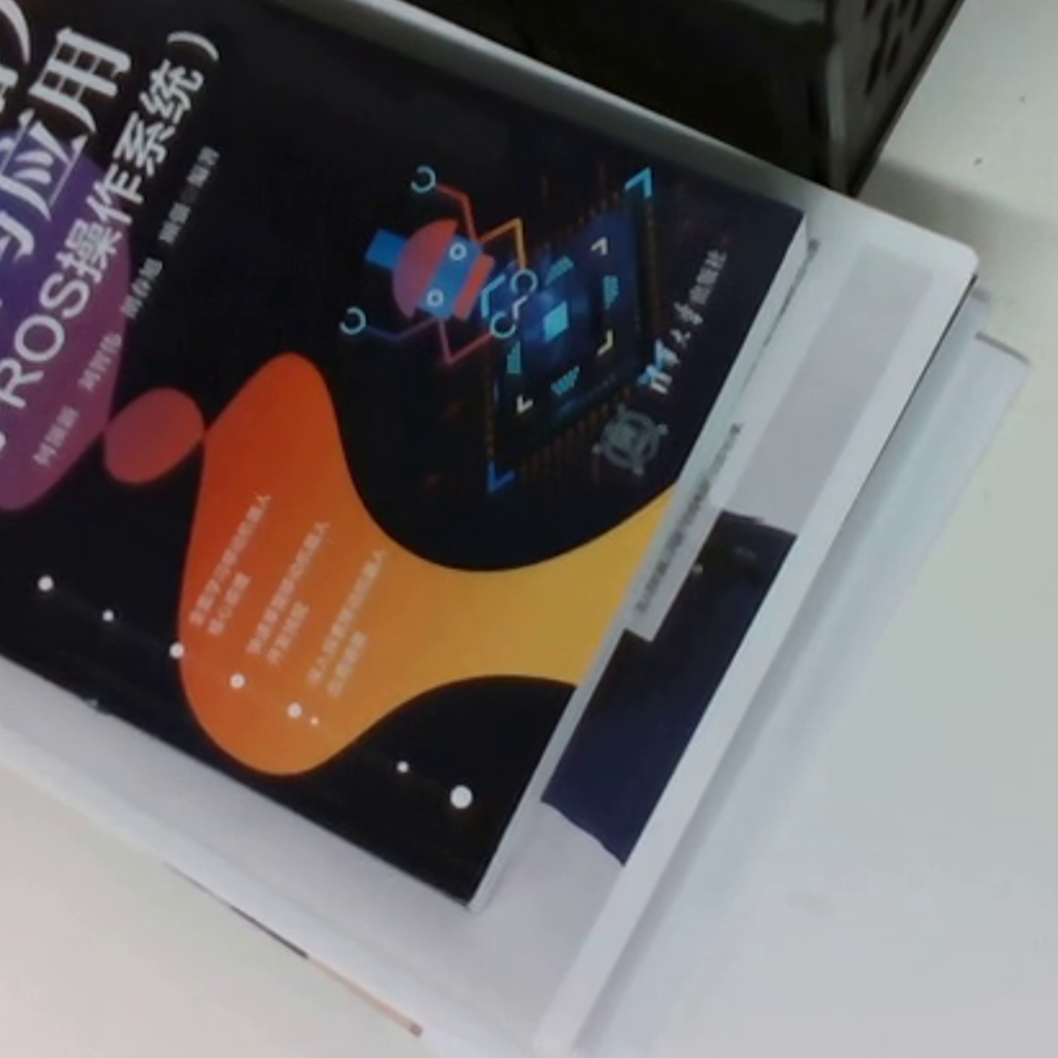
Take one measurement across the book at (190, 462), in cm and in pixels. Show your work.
Actual size ≈ 17.5 cm
Edges: (72, 689), (401, 60)
Size in the image = sqrt((401 - 72)^2 + (689 - 60)^2) = 710 px
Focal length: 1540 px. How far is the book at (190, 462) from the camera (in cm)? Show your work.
Depth = focal length * actual size / size in the image = 1540 * 17.5 / 710 = 38.0 cm
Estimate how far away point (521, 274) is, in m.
0.37
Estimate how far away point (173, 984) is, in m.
0.39
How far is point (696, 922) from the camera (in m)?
0.37
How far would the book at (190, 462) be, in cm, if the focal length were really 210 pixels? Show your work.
Depth = focal length * actual size / size in the image = 210 * 17.5 / 710 = 5.2 cm
